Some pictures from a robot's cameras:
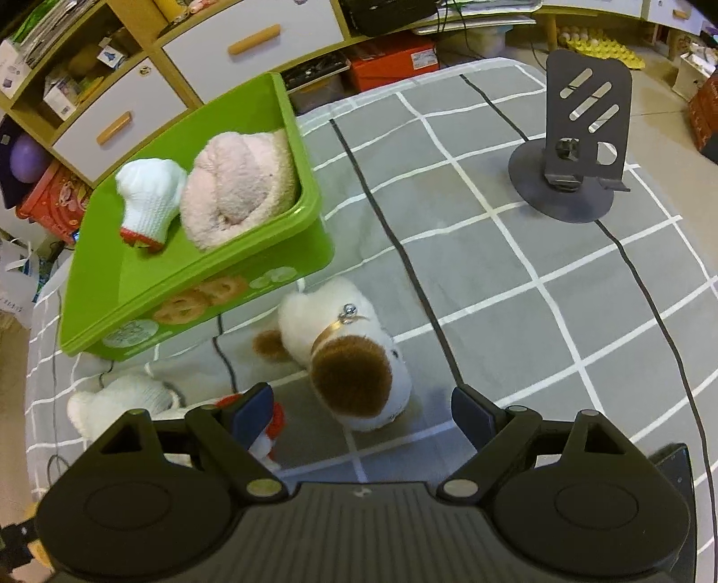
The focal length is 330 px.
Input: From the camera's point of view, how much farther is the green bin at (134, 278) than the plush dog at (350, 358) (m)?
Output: 0.151 m.
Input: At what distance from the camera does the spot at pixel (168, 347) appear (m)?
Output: 0.237 m.
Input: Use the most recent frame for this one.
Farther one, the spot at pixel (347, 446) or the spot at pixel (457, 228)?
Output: The spot at pixel (457, 228).
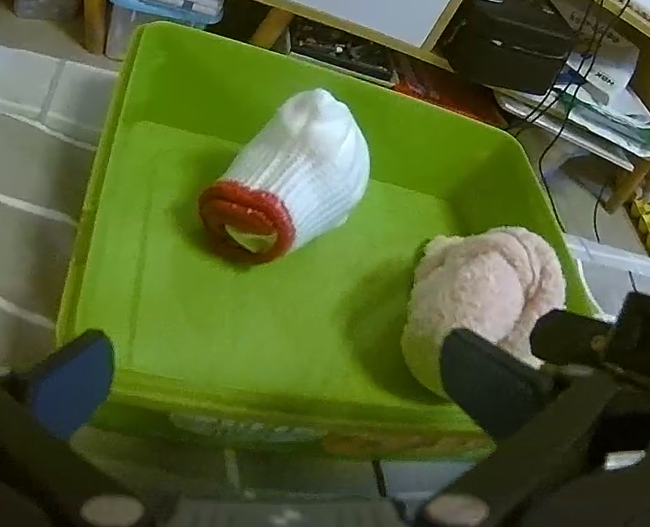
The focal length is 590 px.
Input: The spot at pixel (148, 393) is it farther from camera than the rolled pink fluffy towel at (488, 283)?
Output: Nope.
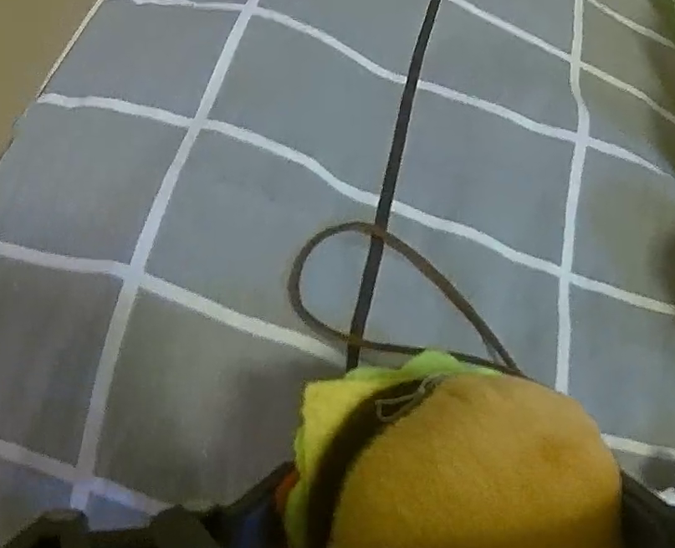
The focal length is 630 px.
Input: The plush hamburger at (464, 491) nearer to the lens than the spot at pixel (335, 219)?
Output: Yep.
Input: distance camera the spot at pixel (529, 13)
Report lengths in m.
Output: 0.267 m.
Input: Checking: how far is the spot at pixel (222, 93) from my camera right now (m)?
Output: 0.210 m.
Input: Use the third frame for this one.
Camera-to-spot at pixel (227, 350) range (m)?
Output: 0.174 m.
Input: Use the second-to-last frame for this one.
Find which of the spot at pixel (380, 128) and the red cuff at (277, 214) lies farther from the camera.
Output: The spot at pixel (380, 128).
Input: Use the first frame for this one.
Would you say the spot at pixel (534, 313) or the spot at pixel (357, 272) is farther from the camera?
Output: The spot at pixel (357, 272).
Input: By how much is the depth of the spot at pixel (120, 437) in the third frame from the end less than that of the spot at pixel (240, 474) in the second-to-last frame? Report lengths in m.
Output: 0.158 m.
